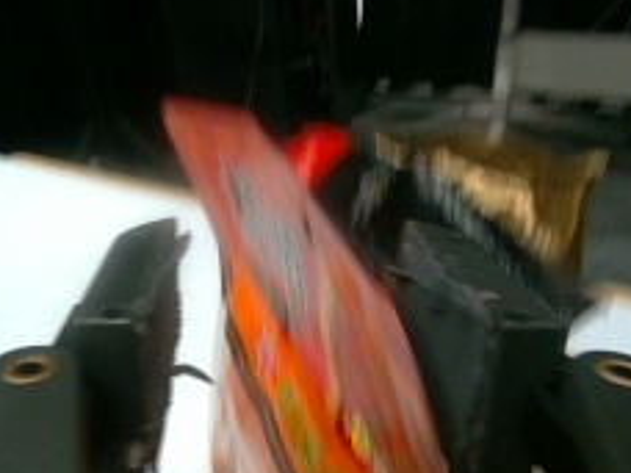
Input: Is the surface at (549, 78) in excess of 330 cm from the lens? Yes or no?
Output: No
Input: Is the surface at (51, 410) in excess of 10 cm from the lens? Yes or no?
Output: No
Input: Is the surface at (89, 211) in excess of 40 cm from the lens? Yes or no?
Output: Yes
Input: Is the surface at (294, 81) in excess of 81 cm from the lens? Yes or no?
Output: Yes
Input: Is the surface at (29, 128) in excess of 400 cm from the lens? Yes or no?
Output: No
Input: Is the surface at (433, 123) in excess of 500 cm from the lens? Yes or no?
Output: No
